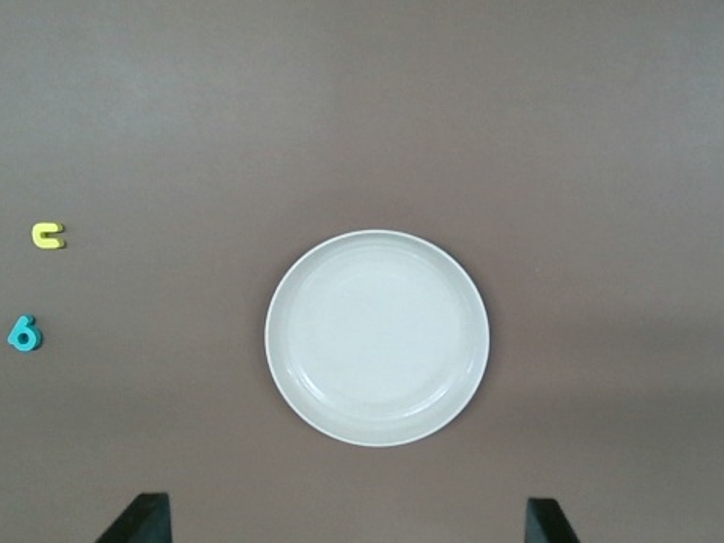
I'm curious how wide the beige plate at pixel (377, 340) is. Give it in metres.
~0.200m

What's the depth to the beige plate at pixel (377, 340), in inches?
~21.9in

